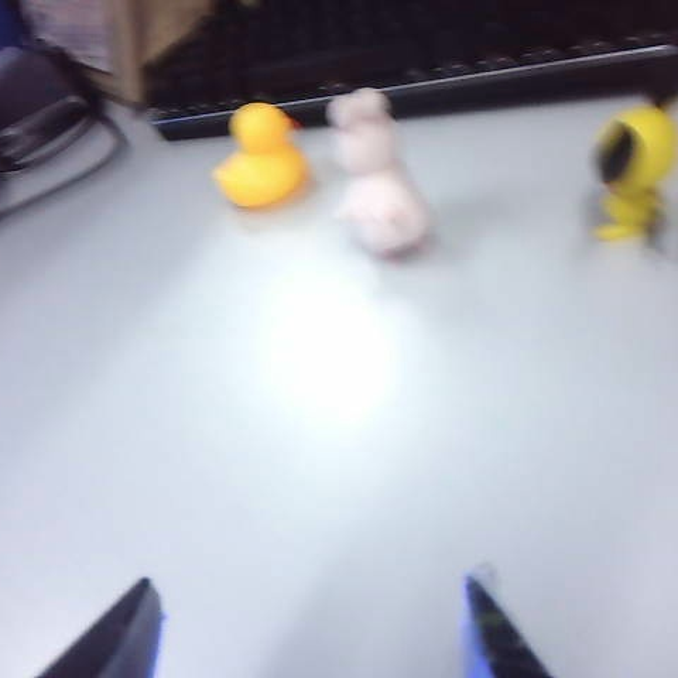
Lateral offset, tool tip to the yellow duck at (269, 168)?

left: 5.0 centimetres

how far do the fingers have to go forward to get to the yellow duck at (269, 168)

27.1 centimetres

